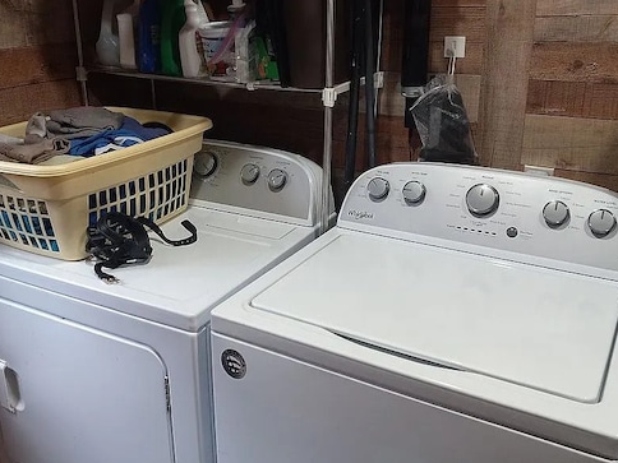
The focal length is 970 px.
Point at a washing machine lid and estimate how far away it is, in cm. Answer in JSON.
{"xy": [457, 313], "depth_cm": 177.6}
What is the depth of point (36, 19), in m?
2.325
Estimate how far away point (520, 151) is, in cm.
214.3
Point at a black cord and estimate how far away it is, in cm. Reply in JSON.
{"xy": [127, 241], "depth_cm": 200.7}
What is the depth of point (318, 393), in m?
1.704
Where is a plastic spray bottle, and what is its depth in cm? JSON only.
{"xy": [192, 27], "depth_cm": 222.6}
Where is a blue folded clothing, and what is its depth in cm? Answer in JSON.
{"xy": [116, 138], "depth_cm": 211.2}
